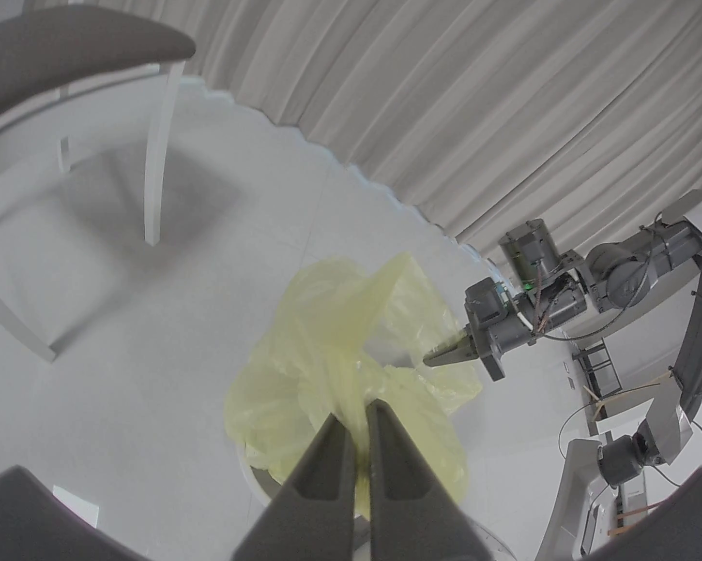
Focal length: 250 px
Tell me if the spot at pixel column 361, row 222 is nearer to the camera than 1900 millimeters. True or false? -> True.
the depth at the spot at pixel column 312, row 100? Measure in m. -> 1.056 meters.
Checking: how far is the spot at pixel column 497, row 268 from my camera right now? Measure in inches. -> 70.1 inches.
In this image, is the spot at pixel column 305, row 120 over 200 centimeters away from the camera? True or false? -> False.
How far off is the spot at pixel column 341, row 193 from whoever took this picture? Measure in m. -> 1.084 meters.
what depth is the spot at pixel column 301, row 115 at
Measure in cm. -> 111.6 centimeters.
